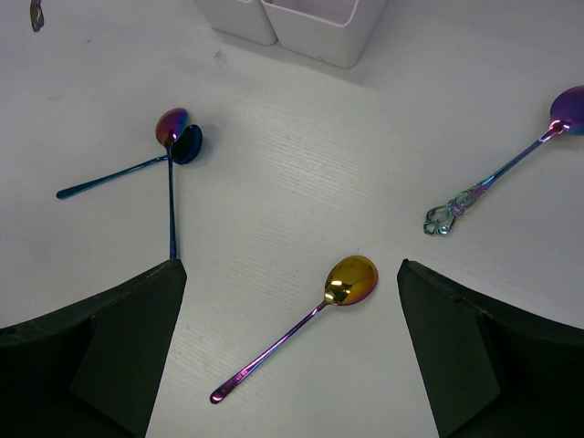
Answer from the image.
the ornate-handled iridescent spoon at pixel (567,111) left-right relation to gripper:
right
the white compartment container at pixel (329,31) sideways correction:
right: 35 mm
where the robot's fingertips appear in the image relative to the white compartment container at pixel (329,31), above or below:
below
